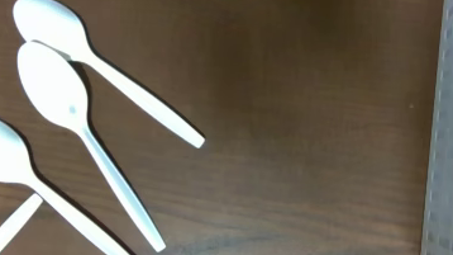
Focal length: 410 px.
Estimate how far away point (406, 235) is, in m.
0.289
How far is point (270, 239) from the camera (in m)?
0.292
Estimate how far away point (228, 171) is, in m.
0.291
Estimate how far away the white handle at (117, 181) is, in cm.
29.0
